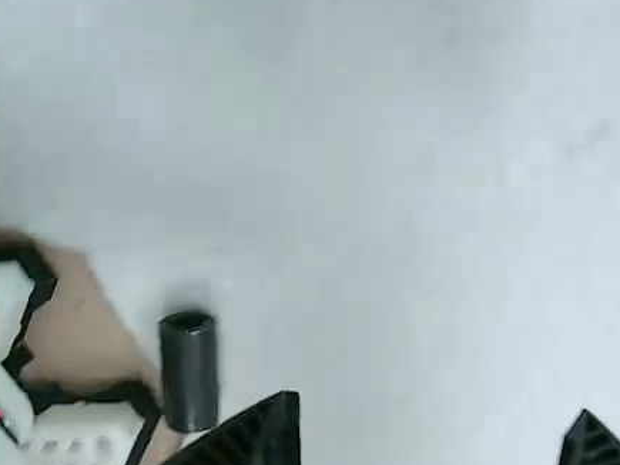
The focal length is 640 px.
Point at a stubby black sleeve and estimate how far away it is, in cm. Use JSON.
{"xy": [187, 370], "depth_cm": 19.1}
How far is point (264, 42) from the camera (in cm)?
17.1
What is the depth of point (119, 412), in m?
0.20
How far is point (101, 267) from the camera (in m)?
0.20
